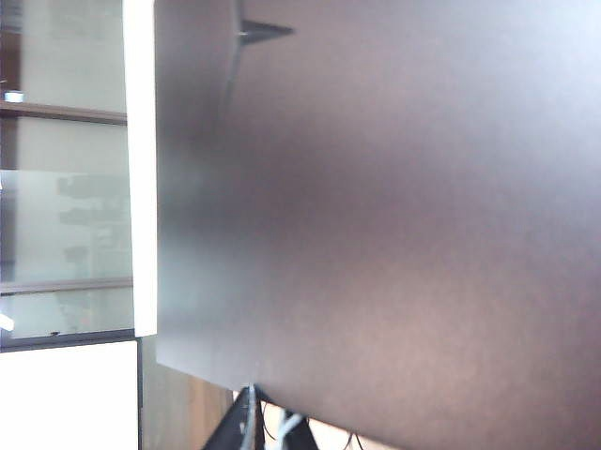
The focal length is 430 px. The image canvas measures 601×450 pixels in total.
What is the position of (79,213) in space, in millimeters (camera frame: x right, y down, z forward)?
(-1190, -55, 2255)

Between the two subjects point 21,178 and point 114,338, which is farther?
point 21,178

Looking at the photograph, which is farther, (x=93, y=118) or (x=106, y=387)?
(x=93, y=118)

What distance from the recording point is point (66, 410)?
115.5 centimetres

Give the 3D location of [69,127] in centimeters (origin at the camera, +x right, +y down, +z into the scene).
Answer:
(-123.4, -50.2, 224.6)

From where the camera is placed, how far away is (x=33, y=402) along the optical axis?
3.694 feet

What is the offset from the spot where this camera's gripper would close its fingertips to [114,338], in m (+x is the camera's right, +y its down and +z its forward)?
(-0.547, 0.297, 1.148)

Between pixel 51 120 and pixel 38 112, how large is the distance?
0.068 meters

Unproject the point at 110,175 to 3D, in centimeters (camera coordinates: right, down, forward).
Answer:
(-106.5, -26.2, 233.6)

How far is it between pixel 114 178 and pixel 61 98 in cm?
47.3

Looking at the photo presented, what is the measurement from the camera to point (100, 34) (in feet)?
7.657

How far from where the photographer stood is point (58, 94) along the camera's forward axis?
2.222 meters

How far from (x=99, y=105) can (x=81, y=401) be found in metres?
1.674

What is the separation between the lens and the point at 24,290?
6.960 ft

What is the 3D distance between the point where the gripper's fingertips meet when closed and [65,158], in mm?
2498

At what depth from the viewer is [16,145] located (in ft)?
7.037

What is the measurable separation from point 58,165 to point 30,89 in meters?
0.402

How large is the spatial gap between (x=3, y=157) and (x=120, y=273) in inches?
31.59

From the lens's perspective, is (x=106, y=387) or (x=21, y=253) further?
(x=21, y=253)

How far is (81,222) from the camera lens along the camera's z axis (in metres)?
2.259

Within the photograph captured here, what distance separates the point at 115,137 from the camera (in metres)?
2.354

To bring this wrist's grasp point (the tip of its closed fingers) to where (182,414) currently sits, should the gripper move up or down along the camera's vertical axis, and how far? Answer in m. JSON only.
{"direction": "down", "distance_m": 0.929}

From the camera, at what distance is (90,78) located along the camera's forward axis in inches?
90.50

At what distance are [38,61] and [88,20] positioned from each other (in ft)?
1.169
